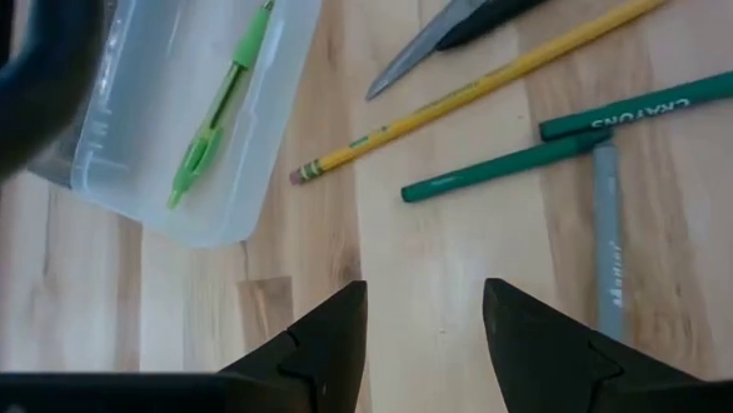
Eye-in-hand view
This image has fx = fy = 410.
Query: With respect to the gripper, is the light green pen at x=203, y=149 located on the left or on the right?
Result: left
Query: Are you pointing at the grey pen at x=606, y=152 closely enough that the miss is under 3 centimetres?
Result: no
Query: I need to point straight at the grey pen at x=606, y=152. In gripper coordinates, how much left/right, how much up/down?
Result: right by 72 millimetres, then up by 30 millimetres
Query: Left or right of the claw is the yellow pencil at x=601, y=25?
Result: right
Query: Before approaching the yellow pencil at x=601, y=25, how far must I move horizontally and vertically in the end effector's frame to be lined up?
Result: right by 73 millimetres, then up by 77 millimetres
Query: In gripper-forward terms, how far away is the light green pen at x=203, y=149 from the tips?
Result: roughly 152 millimetres
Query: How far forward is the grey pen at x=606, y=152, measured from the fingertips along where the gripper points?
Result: roughly 59 millimetres
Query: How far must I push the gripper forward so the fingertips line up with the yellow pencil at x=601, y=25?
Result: roughly 82 millimetres
